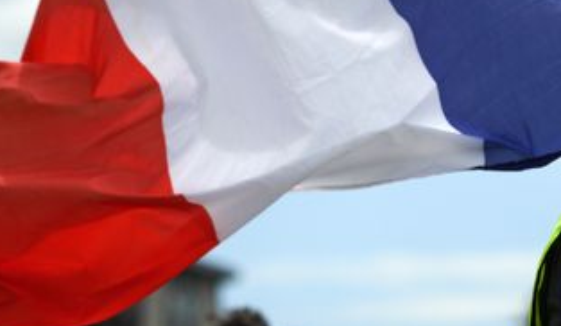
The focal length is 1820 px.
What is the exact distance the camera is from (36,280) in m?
5.52

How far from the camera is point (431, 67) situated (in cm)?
541

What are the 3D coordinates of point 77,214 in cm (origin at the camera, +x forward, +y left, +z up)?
(557, 61, -15)

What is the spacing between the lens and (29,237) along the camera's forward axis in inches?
219

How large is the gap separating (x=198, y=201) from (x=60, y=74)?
75 centimetres

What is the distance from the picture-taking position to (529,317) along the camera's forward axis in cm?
359

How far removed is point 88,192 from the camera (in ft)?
18.3

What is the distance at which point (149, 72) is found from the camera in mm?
5830

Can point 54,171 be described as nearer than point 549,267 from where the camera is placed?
No

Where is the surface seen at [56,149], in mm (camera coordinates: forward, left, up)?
(5763, 703, 43)

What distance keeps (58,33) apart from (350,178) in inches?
49.3

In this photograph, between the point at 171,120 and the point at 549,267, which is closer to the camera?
the point at 549,267

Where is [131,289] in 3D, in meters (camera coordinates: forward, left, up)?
(5.47, 0.44, -0.38)

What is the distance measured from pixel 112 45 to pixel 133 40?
0.25 ft

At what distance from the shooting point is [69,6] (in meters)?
6.05

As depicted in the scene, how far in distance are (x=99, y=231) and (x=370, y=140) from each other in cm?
88

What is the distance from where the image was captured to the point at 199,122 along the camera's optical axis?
18.7 feet

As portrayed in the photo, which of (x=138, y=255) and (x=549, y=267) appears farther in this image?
(x=138, y=255)

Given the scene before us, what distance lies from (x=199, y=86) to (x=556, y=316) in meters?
2.57

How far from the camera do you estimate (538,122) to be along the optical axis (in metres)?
5.06

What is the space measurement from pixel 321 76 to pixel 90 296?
37.8 inches
